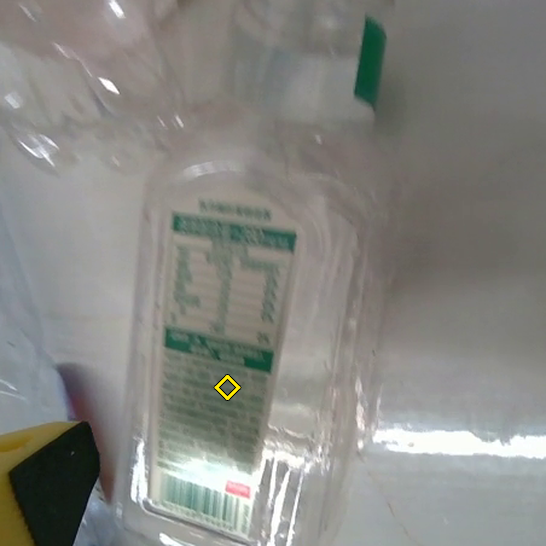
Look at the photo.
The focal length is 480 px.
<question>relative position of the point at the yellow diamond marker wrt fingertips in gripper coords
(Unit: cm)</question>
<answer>left: 2.2, up: 0.4 and forward: 1.3</answer>
